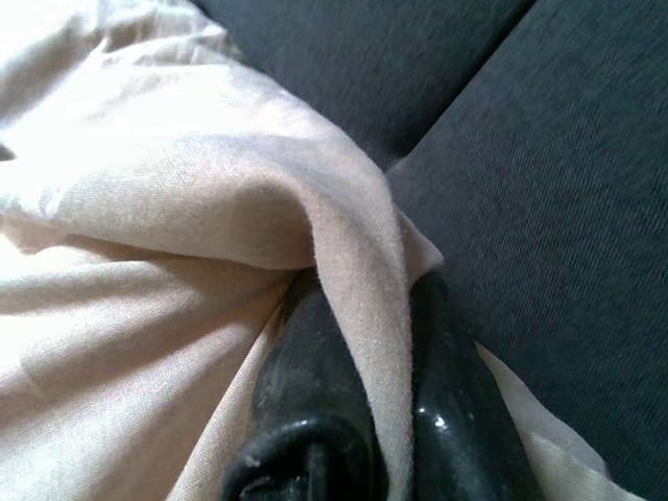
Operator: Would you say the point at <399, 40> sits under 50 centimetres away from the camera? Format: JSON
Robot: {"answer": true}
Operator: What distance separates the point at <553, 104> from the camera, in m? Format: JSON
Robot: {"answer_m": 0.184}
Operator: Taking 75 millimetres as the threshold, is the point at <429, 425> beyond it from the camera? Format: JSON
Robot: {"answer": false}
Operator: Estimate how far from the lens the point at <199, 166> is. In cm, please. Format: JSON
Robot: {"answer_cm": 6.5}
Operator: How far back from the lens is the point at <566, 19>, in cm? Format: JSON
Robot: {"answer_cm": 17.2}
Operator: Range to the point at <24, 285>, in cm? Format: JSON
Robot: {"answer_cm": 8.6}
